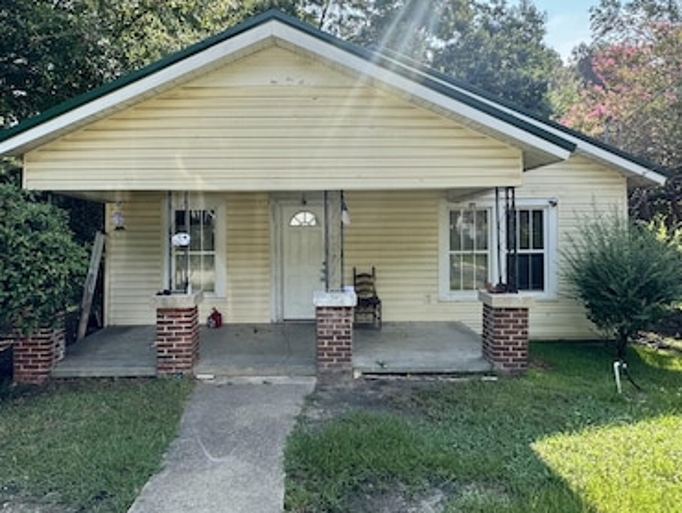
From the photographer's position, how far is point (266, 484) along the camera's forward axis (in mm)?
4136

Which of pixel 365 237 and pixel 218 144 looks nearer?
pixel 218 144

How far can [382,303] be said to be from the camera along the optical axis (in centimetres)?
974

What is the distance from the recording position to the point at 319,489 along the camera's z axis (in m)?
4.09

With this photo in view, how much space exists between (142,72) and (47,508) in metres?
4.69

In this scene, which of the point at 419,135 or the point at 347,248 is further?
the point at 347,248

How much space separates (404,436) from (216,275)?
555 cm

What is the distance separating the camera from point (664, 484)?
4.23 m

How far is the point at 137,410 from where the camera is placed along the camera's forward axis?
5.70 meters

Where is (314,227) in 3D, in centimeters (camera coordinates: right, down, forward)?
(-51, -54, 975)

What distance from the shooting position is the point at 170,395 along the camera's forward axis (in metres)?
6.13

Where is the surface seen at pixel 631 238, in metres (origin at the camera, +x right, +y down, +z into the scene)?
(4.41, -0.29, 8.33)

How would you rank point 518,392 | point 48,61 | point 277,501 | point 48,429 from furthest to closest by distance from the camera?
point 48,61, point 518,392, point 48,429, point 277,501

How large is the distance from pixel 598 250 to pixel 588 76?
112 ft

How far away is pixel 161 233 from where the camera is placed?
31.2ft

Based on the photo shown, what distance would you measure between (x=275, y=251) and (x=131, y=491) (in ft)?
19.6

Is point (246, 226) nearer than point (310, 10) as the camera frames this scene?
Yes

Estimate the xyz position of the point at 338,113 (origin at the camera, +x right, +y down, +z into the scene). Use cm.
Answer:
(-5, -181, 665)

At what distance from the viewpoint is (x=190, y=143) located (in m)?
6.55

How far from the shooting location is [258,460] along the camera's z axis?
455cm

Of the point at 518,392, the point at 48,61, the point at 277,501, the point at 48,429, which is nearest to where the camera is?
the point at 277,501

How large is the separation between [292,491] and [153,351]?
4.45 meters

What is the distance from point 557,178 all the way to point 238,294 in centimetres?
608
